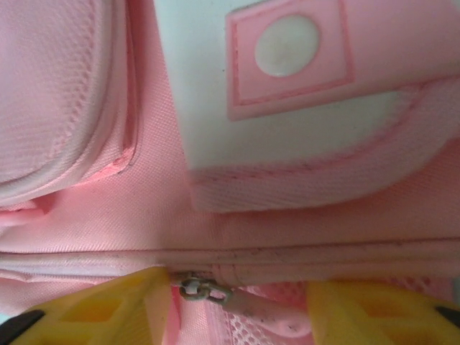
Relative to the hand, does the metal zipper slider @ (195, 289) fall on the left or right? Pretty sure it's left.
